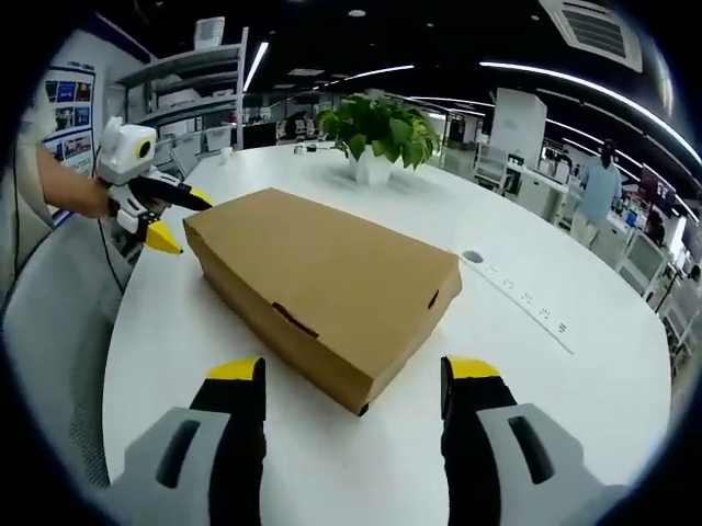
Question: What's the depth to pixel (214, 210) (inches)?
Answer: ~10.4in

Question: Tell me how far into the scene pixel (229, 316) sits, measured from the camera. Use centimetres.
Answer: ~24.3cm

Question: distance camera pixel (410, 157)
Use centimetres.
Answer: ~58.6cm

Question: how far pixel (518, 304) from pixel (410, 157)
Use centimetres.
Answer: ~47.4cm

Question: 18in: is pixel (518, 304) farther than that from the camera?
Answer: No

